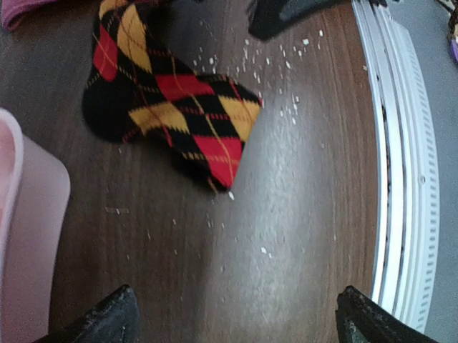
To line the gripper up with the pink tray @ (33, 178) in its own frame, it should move 15.9cm left and 2.8cm up.
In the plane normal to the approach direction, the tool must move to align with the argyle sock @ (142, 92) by 7.7cm left and 7.8cm up.
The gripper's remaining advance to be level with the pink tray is 6.6cm.
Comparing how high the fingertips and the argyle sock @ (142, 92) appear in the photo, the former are lower.
